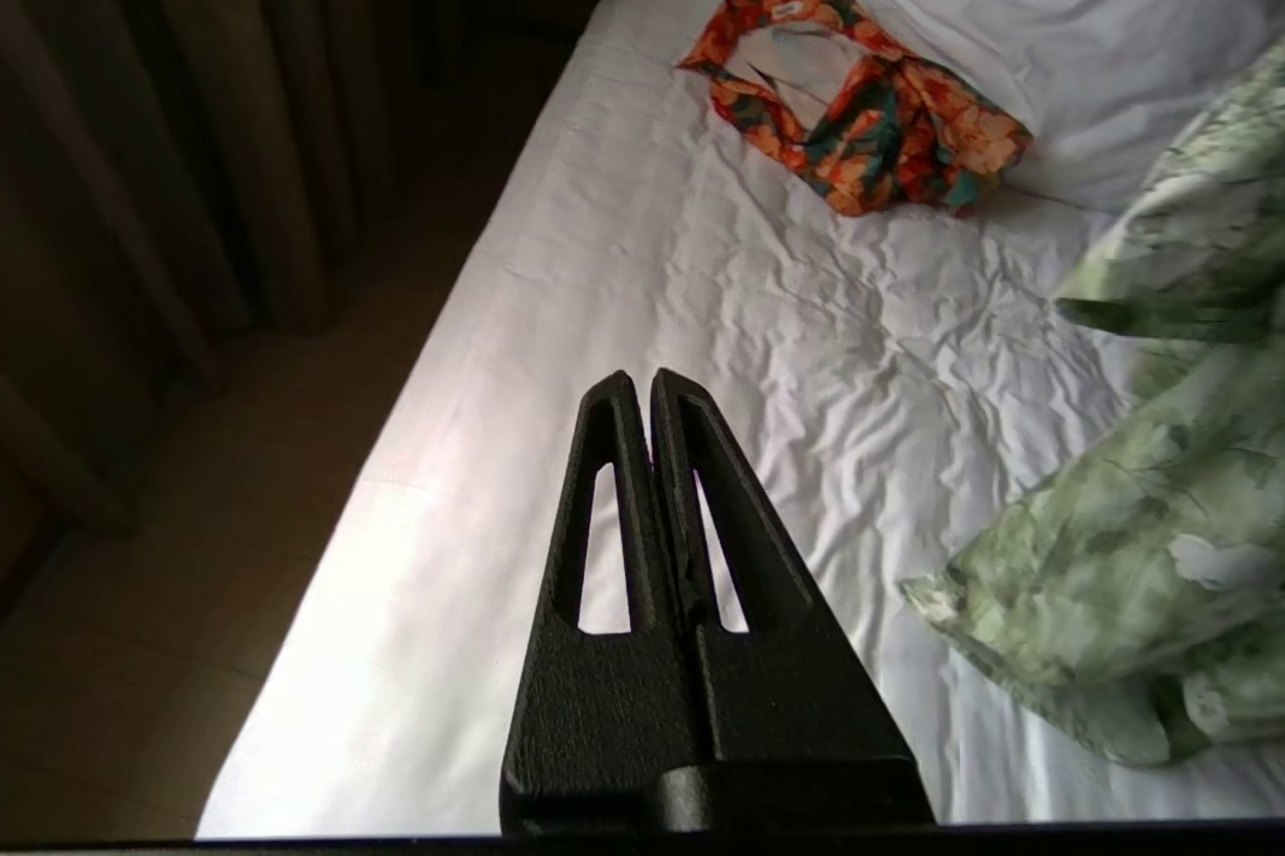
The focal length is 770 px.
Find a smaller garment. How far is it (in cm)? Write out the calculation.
Pixel: (914, 141)
Edge pixels: (799, 175), (898, 43)
Apparent size = √((898 − 799)² + (175 − 43)²) = 165 px
Real size ≈ 19.7 cm
Distance from the camera = focal length × real size ÷ apparent size = 770 × 19.7 ÷ 165 = 91.9 cm
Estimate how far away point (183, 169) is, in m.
1.186
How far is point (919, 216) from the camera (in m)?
0.980
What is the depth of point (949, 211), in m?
0.984
